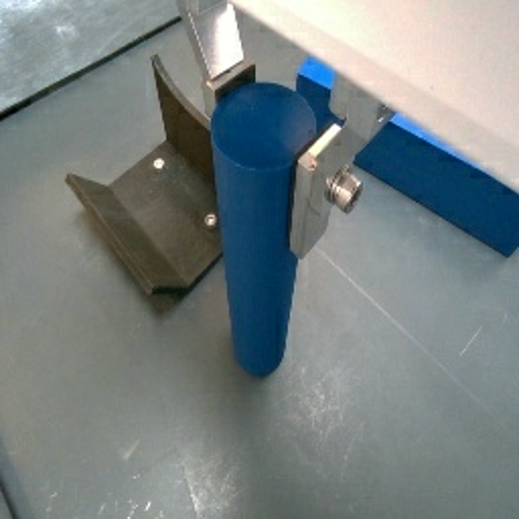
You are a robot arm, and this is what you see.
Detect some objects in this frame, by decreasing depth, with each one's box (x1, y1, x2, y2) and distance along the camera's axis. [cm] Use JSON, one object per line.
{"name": "blue rectangular block", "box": [296, 59, 519, 255], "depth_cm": 28.9}
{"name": "dark metal bracket", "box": [67, 57, 221, 294], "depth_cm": 28.4}

